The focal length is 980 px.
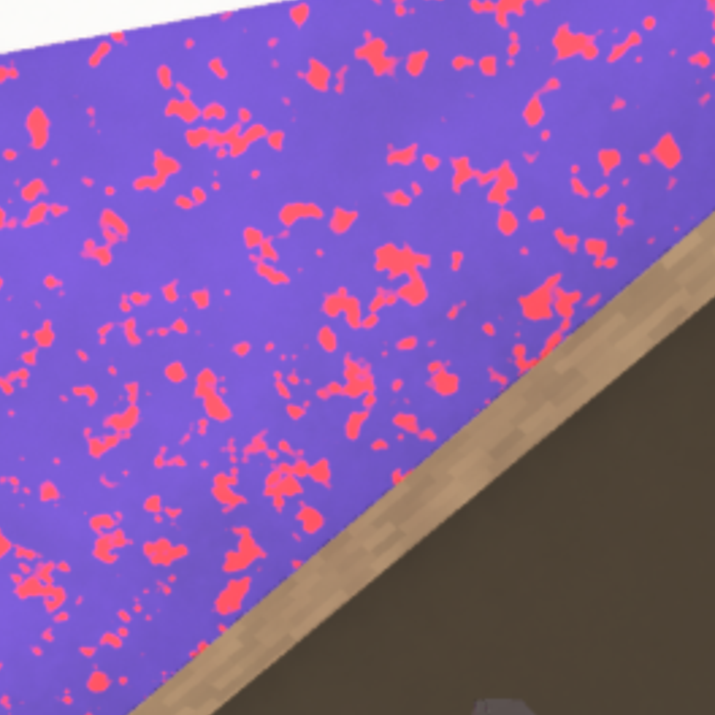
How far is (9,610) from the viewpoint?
1.220 feet

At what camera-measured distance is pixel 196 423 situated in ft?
1.16

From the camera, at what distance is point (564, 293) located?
35.0cm

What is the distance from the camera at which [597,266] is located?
348mm

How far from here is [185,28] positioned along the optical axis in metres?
0.31

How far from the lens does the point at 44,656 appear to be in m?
0.38

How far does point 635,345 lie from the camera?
3.299ft

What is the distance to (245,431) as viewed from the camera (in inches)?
14.03
